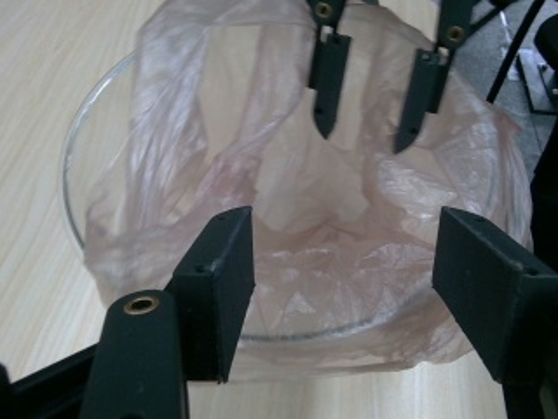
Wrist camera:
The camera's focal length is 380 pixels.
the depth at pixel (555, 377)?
roughly 0.064 meters
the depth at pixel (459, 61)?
roughly 1.342 meters
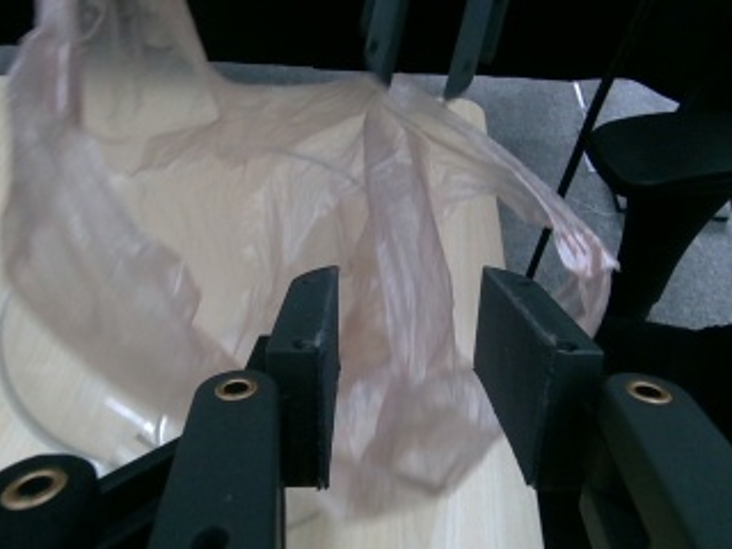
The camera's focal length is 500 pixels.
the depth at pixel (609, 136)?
roughly 0.460 meters
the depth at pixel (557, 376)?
roughly 0.074 meters
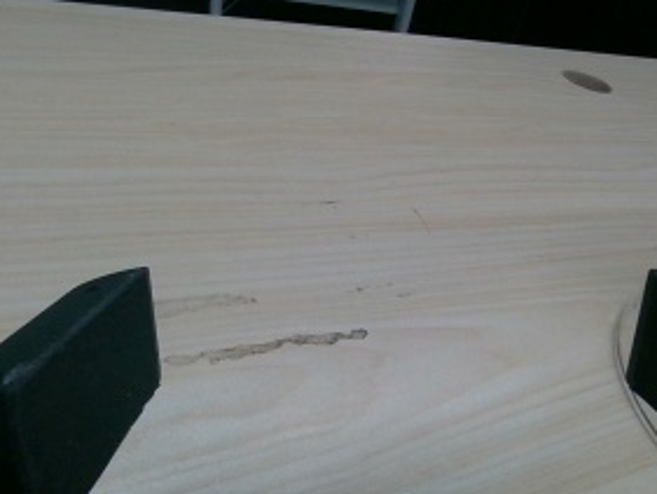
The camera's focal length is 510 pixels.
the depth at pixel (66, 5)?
roughly 0.398 meters
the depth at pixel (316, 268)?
roughly 0.219 meters
